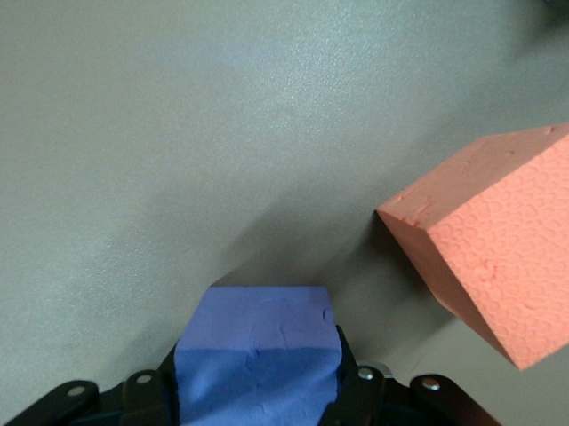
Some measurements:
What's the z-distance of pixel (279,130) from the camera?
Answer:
0.161 m
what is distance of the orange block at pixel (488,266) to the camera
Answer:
0.108 m
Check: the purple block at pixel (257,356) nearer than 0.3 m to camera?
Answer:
yes
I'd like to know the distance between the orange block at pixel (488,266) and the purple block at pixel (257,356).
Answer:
0.081 m
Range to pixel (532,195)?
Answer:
0.105 m
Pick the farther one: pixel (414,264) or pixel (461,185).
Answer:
pixel (414,264)
